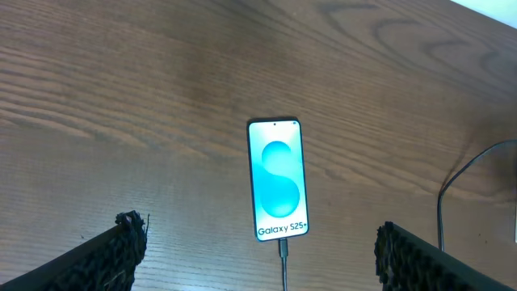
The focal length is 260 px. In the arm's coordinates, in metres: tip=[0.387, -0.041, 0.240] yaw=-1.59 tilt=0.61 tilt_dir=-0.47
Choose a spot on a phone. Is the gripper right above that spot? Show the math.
Phone: pixel (275, 146)
Spot straight below the gripper: (201, 188)
Error right in the image ~ 0.096 m
Error up in the image ~ 0.057 m
Image right, in the arm's axes = (cos(yaw), sin(yaw)) = (cos(-1.59), sin(-1.59)) = (-0.019, -1.000)
Image up, in the arm's axes = (-sin(yaw), cos(yaw)) = (1.000, -0.019)
Move = error right * image right + error up * image up = 0.096 * (-0.019, -1.000) + 0.057 * (1.000, -0.019) = (0.055, -0.097) m
Target = tip + move = (0.387, -0.041) + (0.055, -0.097) = (0.442, -0.138) m
Distance to move = sqrt(0.055**2 + (-0.097)**2) = 0.112 m
Lined up (within 0.02 m)? 0.112 >= 0.02, so no
